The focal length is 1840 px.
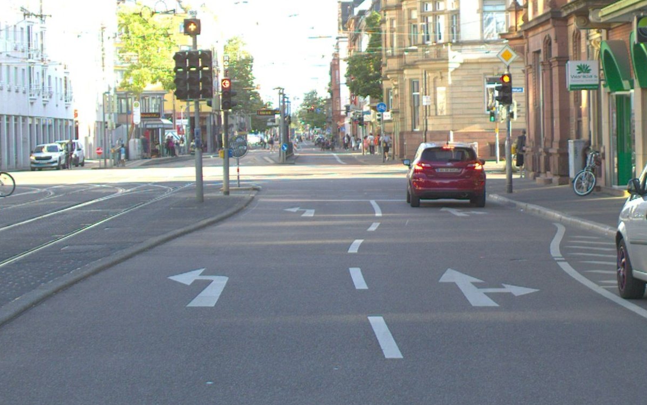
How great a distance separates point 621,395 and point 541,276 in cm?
895

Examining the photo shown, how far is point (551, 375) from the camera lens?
1184cm

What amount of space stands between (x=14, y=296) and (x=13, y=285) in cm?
134

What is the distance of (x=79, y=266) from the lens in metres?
20.6

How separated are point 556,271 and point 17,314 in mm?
7555

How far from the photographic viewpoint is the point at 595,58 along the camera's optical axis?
43.9m

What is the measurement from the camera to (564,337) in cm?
1407

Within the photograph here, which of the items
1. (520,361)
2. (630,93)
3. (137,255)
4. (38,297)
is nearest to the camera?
(520,361)

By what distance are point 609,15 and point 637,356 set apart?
28.5m

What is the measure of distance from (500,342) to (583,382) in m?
2.21

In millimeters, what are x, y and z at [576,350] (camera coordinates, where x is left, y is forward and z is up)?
(-1819, 13244, -1057)

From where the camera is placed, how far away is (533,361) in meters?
12.6

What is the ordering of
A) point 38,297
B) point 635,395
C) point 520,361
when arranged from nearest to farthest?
1. point 635,395
2. point 520,361
3. point 38,297

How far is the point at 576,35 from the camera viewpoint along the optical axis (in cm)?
5089

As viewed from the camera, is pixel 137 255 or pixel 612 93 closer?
pixel 137 255

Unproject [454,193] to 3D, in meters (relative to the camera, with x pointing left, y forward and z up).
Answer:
(-2.95, 41.35, 0.21)

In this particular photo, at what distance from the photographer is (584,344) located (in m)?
13.6

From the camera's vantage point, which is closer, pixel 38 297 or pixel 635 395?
pixel 635 395

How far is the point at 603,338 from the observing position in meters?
14.1

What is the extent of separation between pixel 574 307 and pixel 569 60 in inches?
1413

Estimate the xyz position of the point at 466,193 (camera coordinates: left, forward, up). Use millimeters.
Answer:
(-3207, 41241, 213)

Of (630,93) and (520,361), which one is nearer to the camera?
(520,361)

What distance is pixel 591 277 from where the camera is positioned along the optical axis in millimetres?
19823
